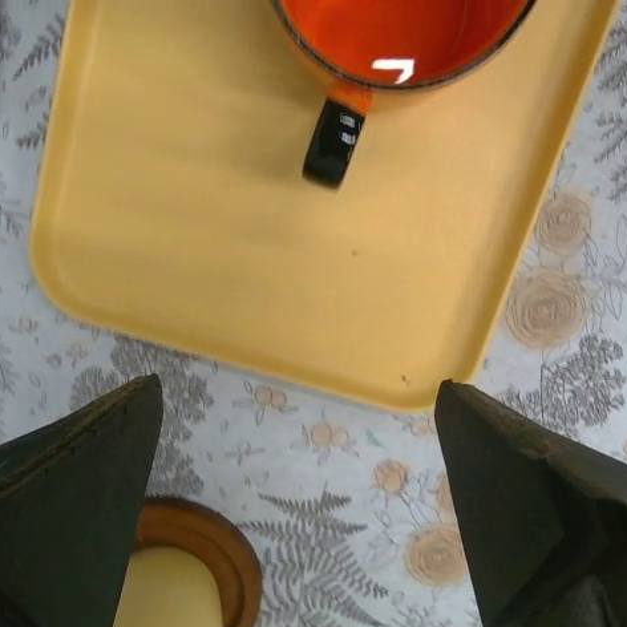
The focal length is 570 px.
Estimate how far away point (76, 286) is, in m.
0.280
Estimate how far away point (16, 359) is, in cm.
29.4
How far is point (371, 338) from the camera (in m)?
0.283
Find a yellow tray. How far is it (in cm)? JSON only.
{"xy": [330, 288], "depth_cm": 27.8}
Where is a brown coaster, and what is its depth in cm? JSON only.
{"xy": [181, 525], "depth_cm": 30.3}
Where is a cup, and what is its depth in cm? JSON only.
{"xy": [384, 45], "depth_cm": 24.9}
